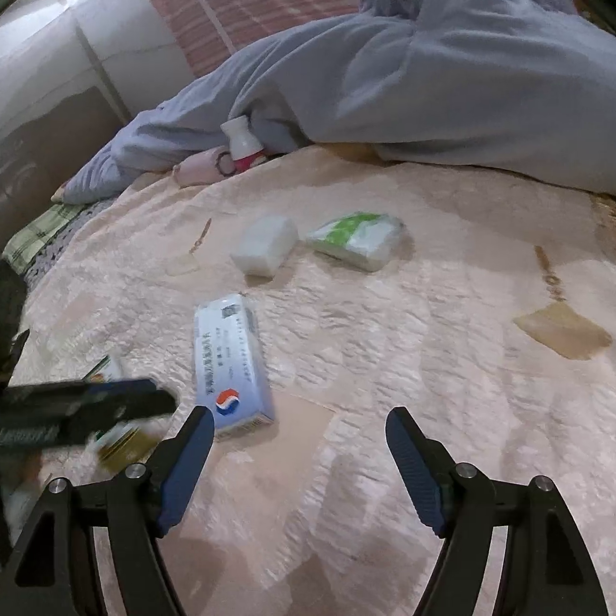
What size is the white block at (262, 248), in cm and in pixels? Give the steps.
Actual span ≈ 6.6 cm
Endpoints: (245, 275), (284, 217)
Apparent span = sqrt((284 - 245)^2 + (275 - 217)^2) = 70 px
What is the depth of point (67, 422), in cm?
10.8
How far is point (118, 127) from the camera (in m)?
1.285
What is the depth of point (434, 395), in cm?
14.6
